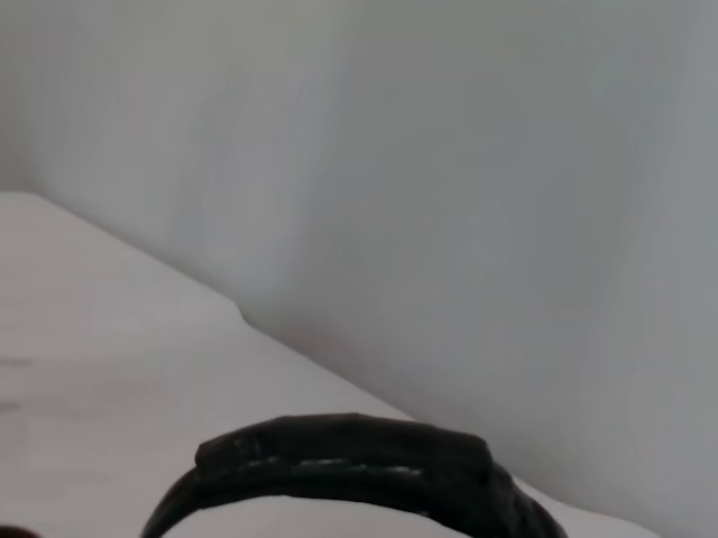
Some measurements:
I need to know: is the spot at pixel (416, 126) nearer the camera than the spot at pixel (589, 58) is? Reply YES or NO.
=> NO
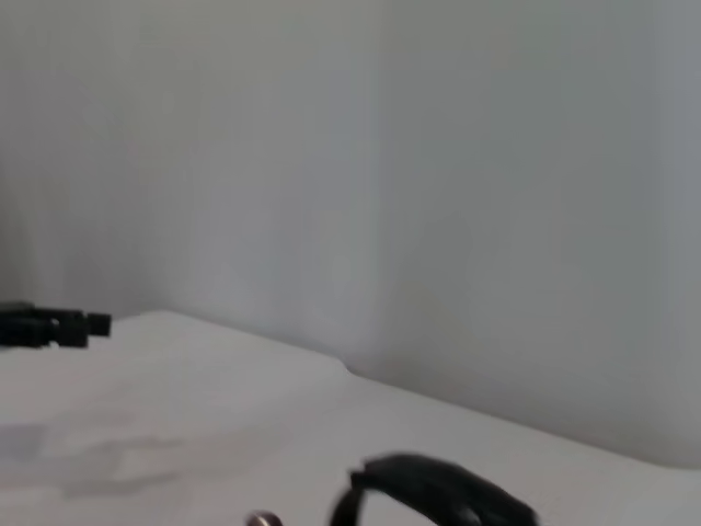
I need to know: is the spot at pixel (10, 104) nearer the camera than the spot at pixel (306, 197) is? Reply YES or NO.
=> NO
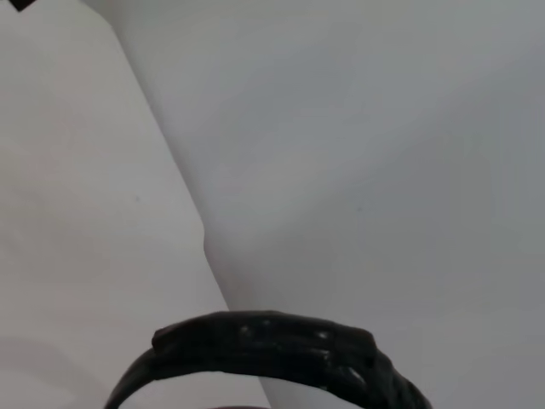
I need to know: is the spot at pixel (495, 123) nearer the camera than the spot at pixel (14, 383) is? Reply YES or NO.
=> NO
